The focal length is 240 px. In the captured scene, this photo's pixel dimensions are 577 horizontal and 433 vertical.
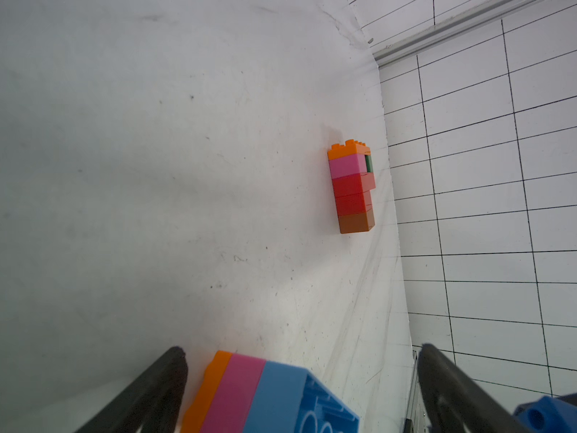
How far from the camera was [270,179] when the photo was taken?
16.8cm

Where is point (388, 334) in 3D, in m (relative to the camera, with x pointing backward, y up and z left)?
(-0.409, -0.189, -0.171)

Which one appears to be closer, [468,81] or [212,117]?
[212,117]

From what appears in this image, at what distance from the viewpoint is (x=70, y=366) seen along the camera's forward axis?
0.238ft

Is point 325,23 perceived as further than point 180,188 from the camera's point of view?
Yes

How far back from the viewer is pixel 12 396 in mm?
63

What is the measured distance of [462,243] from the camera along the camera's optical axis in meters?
0.560

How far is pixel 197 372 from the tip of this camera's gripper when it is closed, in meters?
0.046

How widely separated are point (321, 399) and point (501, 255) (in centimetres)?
62.3

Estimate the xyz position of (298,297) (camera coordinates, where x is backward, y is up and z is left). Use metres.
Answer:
(-0.181, -0.056, -0.008)

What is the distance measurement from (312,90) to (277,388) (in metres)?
0.239

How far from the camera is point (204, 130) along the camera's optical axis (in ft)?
0.404

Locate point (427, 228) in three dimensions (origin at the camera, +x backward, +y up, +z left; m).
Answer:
(-0.596, -0.028, -0.348)

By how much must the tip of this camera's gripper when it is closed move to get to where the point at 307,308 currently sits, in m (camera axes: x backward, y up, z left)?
(-0.097, -0.018, -0.012)

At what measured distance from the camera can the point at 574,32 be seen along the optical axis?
0.454 m

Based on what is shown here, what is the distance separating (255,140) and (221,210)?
0.056 meters

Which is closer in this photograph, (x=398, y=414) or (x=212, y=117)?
(x=212, y=117)

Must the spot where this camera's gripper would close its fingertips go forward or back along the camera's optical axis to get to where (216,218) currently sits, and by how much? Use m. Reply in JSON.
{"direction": "forward", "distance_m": 0.029}

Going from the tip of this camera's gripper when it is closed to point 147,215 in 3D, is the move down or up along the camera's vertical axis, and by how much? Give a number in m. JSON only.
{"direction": "up", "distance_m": 0.051}

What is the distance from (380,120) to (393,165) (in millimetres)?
138

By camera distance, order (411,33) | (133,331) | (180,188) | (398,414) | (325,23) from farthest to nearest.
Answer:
1. (411,33)
2. (398,414)
3. (325,23)
4. (180,188)
5. (133,331)

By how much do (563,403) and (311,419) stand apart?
128 millimetres

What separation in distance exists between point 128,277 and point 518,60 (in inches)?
29.76

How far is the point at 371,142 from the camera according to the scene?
1.470ft

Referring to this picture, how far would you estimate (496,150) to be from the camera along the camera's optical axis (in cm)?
52.1

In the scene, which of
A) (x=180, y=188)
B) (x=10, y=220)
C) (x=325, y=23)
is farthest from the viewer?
(x=325, y=23)

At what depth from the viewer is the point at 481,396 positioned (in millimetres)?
66
